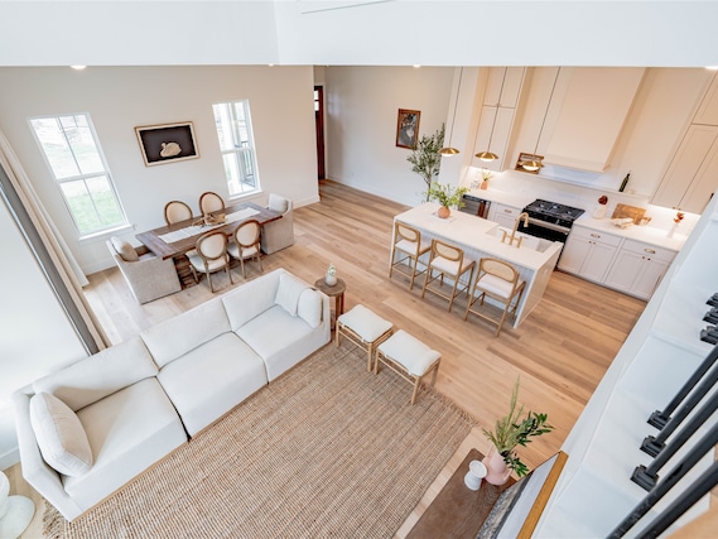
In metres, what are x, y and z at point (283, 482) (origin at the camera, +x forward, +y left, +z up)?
(2.56, 0.60, -1.65)

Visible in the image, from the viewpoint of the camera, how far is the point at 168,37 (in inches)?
35.8

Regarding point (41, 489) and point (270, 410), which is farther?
point (270, 410)

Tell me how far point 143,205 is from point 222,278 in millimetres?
1713

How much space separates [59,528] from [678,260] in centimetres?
421

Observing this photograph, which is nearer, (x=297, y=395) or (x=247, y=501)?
(x=247, y=501)

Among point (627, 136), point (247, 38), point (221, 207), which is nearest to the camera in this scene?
point (247, 38)

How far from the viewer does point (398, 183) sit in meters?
7.69

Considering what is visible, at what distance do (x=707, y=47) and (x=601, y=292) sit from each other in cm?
523

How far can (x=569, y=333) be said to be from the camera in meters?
4.17

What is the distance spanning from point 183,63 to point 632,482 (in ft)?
5.28

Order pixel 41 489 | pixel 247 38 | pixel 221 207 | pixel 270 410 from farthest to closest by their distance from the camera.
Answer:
pixel 221 207 → pixel 270 410 → pixel 41 489 → pixel 247 38

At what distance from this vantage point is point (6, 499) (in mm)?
2243

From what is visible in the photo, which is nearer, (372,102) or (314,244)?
(314,244)

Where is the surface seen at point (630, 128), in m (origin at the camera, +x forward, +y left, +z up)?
(4.55, -3.51, 1.84)

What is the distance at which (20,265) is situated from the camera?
2163 mm

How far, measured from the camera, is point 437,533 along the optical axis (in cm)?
191

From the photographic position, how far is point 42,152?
4027 mm

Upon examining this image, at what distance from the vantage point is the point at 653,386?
0.93 meters

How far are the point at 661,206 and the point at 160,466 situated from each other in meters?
6.07

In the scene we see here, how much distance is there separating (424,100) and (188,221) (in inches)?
193

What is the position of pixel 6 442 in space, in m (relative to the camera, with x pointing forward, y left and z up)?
(2.54, 2.85, -1.39)

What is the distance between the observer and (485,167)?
567cm
